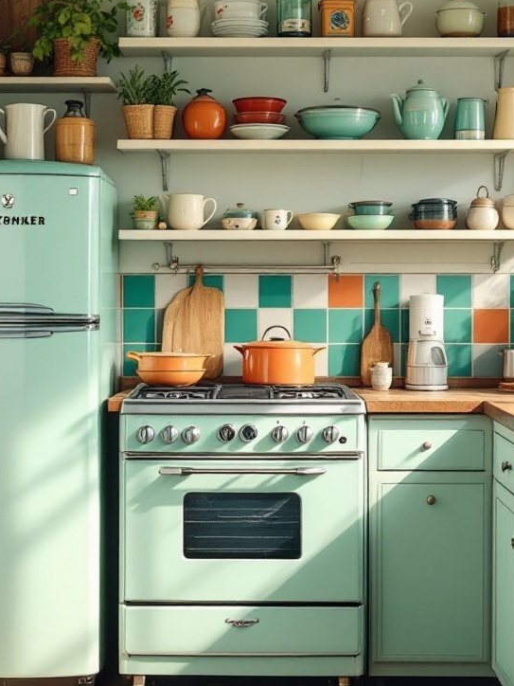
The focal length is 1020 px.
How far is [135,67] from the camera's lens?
12.3 feet

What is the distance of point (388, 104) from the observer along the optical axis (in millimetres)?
3825

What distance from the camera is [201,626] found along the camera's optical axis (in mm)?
3285

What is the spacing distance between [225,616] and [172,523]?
1.12 ft

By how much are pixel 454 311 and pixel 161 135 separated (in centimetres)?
128

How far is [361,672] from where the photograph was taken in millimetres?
3283

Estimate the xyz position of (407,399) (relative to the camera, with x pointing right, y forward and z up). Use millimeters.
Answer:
(492, 3342, -184)

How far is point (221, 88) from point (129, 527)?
5.46 ft

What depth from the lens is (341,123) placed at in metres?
3.61

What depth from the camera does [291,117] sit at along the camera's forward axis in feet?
12.5

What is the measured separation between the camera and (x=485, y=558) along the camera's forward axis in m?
3.30

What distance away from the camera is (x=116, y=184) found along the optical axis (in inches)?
151

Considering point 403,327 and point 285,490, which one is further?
point 403,327

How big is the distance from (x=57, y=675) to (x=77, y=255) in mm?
1346

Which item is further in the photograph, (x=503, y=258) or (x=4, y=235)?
(x=503, y=258)

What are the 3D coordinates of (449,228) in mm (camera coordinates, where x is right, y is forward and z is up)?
(692, 3667, 411)

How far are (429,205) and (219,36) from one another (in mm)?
970

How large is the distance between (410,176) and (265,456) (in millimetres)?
1263

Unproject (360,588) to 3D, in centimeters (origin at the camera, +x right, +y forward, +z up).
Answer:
(33, 328, -78)

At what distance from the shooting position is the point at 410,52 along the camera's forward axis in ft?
12.1
